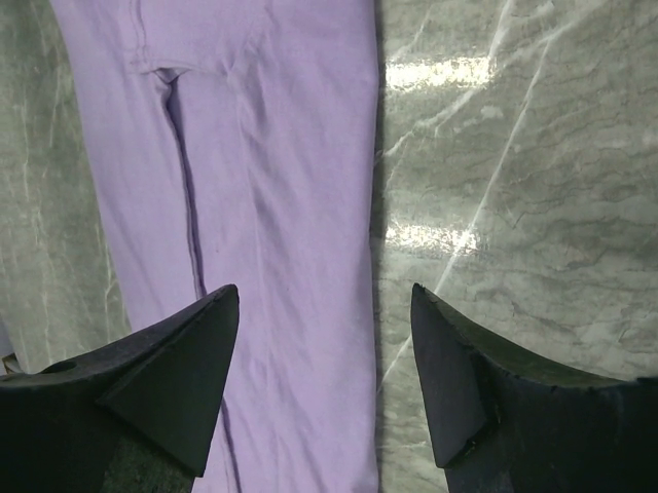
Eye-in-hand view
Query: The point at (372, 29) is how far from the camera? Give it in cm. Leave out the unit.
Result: 18.2
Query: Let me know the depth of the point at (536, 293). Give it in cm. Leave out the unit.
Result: 18.4
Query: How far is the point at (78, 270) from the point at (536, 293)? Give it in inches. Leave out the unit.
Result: 17.3
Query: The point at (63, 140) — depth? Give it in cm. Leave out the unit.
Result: 35.9
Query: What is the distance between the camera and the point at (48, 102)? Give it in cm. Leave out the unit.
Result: 35.2
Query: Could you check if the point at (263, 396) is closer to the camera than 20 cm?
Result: No
